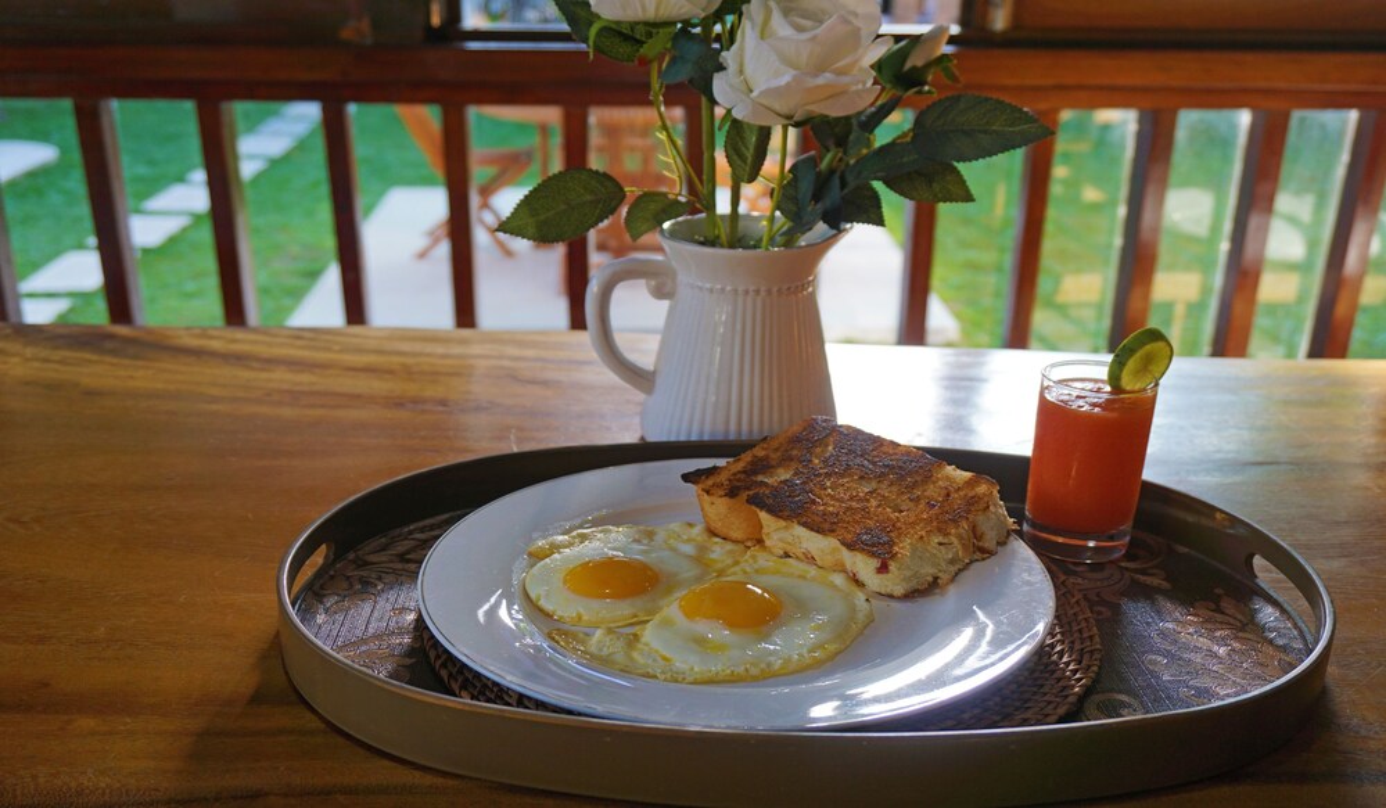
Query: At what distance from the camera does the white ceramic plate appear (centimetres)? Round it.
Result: roughly 67 cm
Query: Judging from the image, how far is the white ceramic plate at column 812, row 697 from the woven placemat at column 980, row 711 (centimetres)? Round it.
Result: roughly 7 cm
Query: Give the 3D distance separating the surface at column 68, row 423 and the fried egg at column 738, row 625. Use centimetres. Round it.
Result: roughly 46 cm
